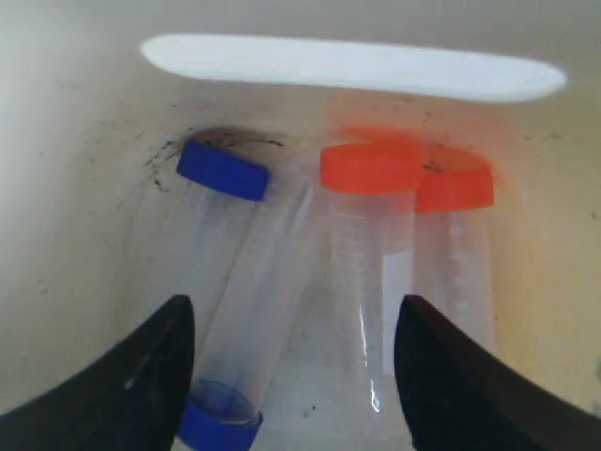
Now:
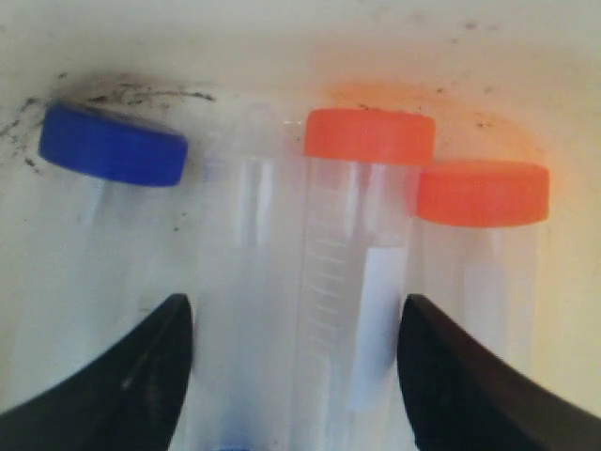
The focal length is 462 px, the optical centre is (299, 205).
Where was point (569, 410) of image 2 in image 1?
on the gripper
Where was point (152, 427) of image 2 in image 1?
on the gripper
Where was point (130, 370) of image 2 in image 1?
on the gripper
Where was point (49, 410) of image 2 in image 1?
on the gripper
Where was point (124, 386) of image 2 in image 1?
on the gripper
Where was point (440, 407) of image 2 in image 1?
on the gripper
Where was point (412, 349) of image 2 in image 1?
on the gripper
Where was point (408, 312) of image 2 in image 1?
on the gripper
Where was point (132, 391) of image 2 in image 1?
on the gripper
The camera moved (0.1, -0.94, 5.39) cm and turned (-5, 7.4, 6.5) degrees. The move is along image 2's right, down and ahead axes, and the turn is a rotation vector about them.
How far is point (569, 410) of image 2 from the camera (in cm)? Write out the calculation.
In image 1: it moves with the camera, so can't triangulate
Depth ≈ 7.4 cm
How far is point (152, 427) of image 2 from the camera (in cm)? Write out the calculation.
In image 1: it moves with the camera, so can't triangulate
Depth ≈ 8.9 cm
